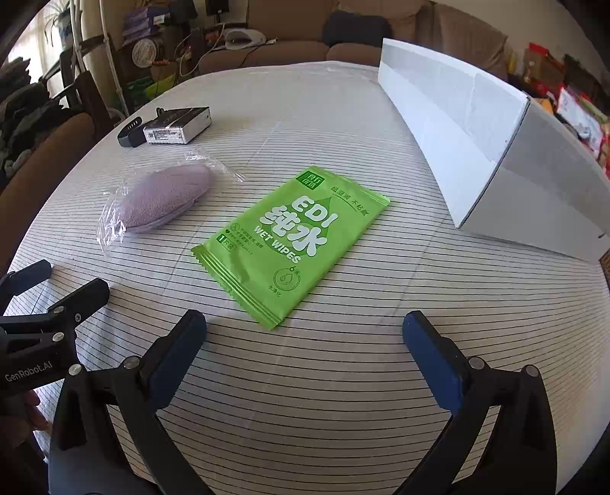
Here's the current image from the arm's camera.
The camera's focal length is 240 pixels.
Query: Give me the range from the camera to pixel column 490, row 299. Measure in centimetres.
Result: That's 11.5 cm.
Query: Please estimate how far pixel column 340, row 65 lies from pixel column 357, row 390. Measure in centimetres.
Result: I get 61.0 cm.
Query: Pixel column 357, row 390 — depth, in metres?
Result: 0.093 m, roughly.
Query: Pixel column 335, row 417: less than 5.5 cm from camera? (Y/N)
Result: N.
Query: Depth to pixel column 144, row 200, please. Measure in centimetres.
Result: 14.4 cm.
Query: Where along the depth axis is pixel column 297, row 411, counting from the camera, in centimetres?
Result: Looks like 8.7 cm.
